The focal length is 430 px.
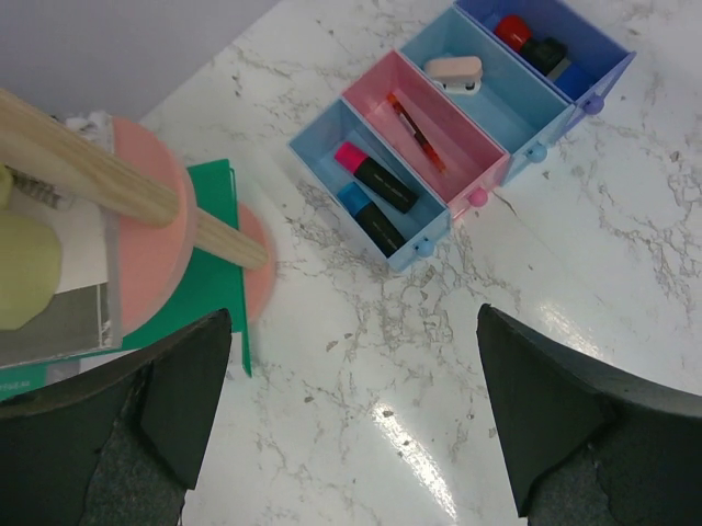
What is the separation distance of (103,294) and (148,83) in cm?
35.6

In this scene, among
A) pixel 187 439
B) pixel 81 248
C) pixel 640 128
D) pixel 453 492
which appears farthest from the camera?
pixel 640 128

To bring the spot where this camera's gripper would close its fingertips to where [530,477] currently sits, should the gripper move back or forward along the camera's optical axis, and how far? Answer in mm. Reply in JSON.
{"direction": "back", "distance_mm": 44}

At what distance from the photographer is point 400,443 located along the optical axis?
17.13 inches

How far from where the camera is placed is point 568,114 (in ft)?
1.304

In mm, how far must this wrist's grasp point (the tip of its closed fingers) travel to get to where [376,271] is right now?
324

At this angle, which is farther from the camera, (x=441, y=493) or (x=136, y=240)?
(x=441, y=493)

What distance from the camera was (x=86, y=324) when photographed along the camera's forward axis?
290 mm

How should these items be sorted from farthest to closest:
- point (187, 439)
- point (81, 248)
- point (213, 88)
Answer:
point (213, 88) → point (81, 248) → point (187, 439)

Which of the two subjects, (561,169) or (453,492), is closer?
(453,492)

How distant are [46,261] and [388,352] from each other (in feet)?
1.015

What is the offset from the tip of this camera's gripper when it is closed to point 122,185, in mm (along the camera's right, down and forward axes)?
(-137, -65, 102)

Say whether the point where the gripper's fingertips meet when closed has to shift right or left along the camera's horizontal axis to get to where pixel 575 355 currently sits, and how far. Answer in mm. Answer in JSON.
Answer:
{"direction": "right", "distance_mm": 52}

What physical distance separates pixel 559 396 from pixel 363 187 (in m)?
0.418

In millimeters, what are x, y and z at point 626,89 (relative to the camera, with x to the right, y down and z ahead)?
(292, -190, 462)

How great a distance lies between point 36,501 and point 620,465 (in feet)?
0.296

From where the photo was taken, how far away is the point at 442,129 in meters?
0.478

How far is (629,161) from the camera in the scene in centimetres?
44.7

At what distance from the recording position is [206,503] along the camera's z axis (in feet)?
1.499

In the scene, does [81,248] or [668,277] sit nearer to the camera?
[81,248]

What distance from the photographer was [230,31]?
0.552 m

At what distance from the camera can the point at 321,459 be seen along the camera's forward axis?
445 mm

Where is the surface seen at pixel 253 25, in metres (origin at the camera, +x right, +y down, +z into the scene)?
(-0.136, -0.315, 0.562)

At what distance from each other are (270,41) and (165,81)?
0.145 meters

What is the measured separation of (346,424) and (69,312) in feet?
0.906

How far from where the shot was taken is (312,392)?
46.0 cm

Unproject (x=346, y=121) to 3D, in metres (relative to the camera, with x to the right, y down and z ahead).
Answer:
(-0.013, -0.159, 0.477)
